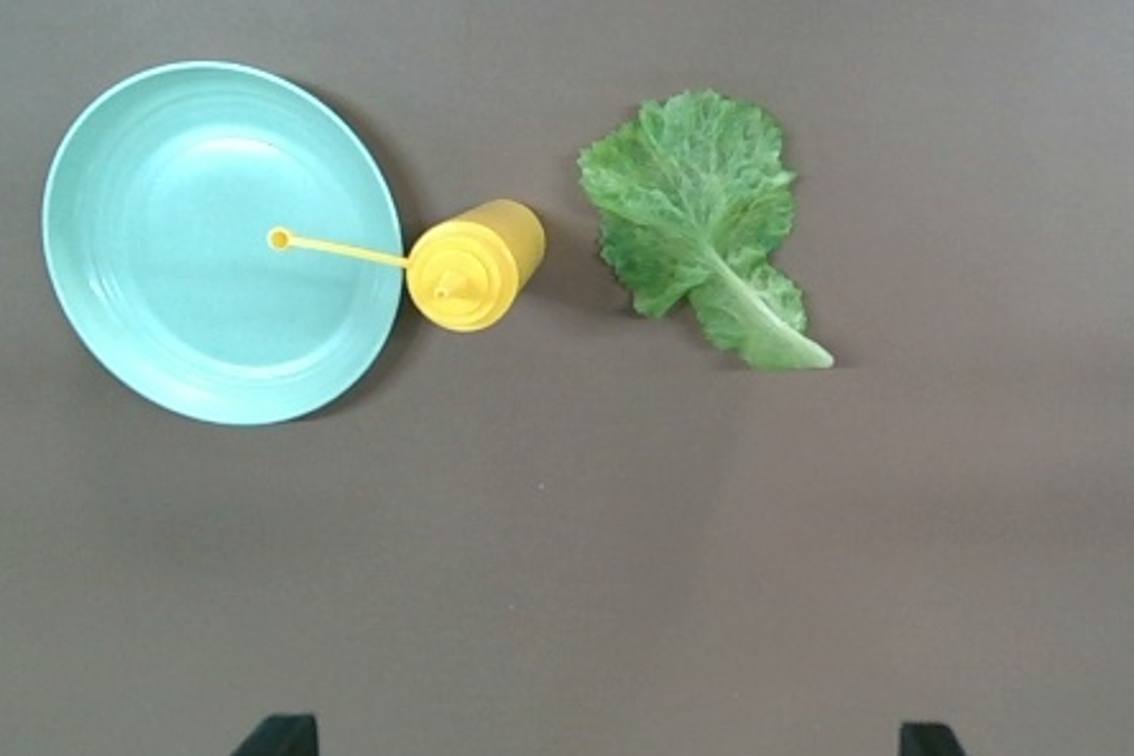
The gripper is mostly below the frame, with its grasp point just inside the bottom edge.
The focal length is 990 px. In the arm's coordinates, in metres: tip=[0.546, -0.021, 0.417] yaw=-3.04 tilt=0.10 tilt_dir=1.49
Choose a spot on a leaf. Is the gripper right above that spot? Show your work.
Leaf: pixel (701, 226)
Going straight down, the gripper lands at: (670, 329)
Gap right in the picture ≈ 0.018 m
Gap up in the picture ≈ 0.061 m
Picture right, in the arm's axes = (cos(yaw), sin(yaw)) = (cos(-3.04), sin(-3.04)) = (-0.995, -0.101)
Picture up, in the arm's axes = (-sin(yaw), cos(yaw)) = (0.101, -0.995)
Move = gap right × picture right + gap up × picture up = 0.018 × (-0.995, -0.101) + 0.061 × (0.101, -0.995) = (-0.012, -0.063) m
Target = tip + move = (0.546, -0.021) + (-0.012, -0.063) = (0.534, -0.084) m
Distance to move = √((-0.012)² + (-0.063)²) = 0.064 m
Lined up (within 0.02 m)? 0.064 ≥ 0.02, so no
